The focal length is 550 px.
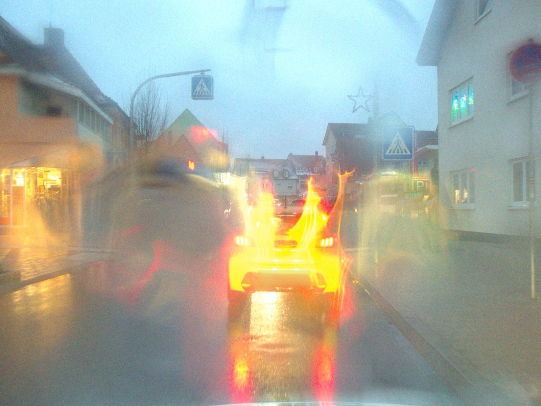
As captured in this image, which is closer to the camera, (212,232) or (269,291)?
(269,291)

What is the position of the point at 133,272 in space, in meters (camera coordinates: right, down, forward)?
(-4.92, 2.38, 19.77)

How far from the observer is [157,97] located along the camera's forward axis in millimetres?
24286

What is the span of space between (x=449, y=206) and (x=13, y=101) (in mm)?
19804

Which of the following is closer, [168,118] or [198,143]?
[168,118]

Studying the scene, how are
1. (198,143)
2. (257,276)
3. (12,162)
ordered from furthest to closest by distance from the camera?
(198,143)
(12,162)
(257,276)

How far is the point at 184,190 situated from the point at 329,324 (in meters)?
38.3

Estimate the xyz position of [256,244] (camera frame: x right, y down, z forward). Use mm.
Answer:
(-191, 560, 7748)

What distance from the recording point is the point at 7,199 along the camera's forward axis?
2578 cm

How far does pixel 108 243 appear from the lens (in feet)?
65.0

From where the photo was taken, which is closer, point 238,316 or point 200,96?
point 238,316

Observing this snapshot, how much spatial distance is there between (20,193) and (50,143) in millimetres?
2556

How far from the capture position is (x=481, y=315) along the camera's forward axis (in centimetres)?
708

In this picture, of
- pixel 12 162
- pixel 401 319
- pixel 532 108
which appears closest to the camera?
pixel 401 319

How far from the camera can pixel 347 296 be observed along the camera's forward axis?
7616 mm

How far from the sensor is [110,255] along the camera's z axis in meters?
16.5

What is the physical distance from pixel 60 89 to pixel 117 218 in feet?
31.2

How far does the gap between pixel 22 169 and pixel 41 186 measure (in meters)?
4.92

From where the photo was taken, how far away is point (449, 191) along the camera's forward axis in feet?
63.8

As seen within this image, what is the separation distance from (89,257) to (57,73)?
23.8m

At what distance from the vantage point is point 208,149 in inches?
3033

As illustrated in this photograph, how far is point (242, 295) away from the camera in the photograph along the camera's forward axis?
7650 millimetres

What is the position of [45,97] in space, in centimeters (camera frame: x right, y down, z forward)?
(-1193, -533, 2940)
